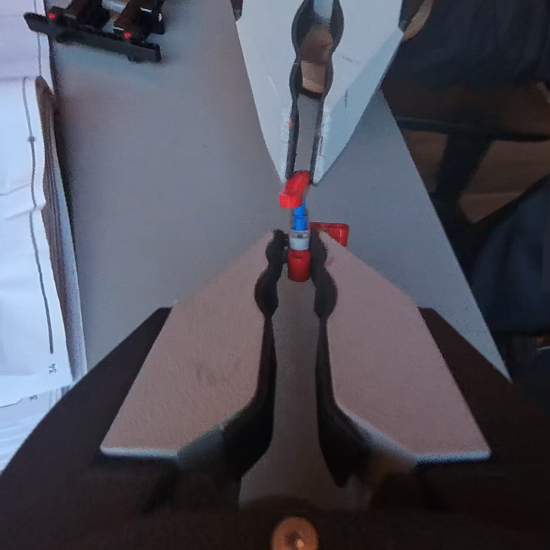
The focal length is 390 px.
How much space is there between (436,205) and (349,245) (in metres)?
0.257

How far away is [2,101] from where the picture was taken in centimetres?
19.7

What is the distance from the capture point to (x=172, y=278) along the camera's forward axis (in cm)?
19.0

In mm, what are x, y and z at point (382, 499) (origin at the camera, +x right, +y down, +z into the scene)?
(16, 33, 57)

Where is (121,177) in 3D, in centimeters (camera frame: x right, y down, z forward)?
(-8.2, -5.3, 21.8)

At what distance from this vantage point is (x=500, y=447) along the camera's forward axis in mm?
63

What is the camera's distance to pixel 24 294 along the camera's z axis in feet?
0.560

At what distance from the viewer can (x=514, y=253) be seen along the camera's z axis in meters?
0.257

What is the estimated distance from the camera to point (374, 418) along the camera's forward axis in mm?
68

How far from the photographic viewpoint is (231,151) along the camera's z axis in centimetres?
23.4

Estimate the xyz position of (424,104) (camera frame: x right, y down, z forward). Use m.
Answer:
(0.156, -0.176, 0.389)

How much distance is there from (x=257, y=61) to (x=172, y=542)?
0.484 ft

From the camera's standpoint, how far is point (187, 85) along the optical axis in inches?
10.22

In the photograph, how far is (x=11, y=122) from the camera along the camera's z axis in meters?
0.195
